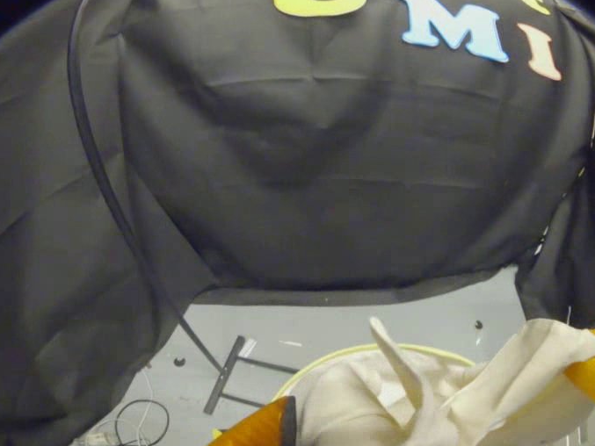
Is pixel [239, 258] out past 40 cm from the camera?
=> Yes
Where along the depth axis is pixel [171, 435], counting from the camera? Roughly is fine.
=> About 64 cm
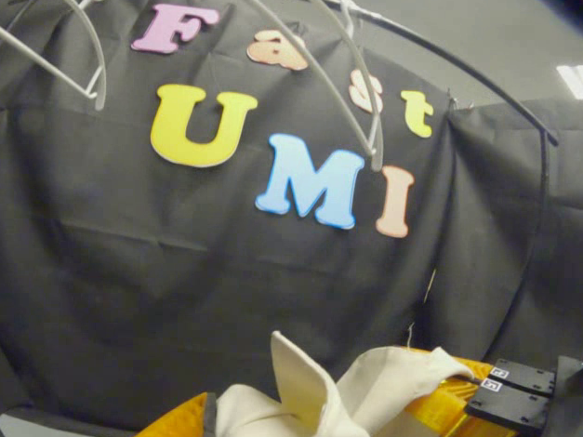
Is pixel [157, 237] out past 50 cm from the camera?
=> Yes
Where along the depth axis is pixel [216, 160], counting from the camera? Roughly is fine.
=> About 83 cm
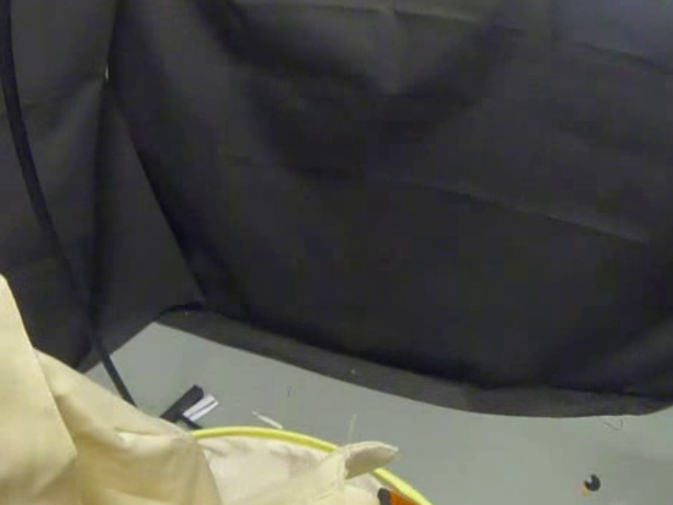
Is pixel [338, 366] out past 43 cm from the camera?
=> Yes
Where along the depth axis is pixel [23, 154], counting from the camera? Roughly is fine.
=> About 45 cm
